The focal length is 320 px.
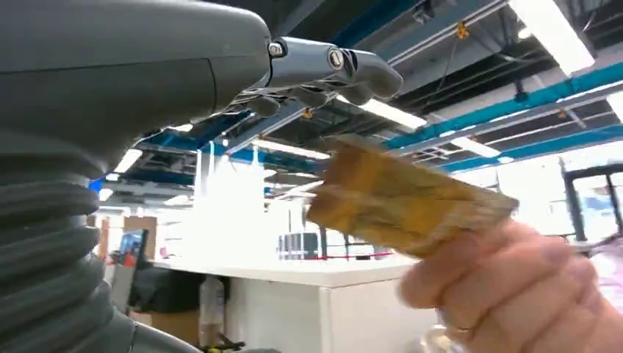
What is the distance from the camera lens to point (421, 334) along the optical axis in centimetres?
38.2
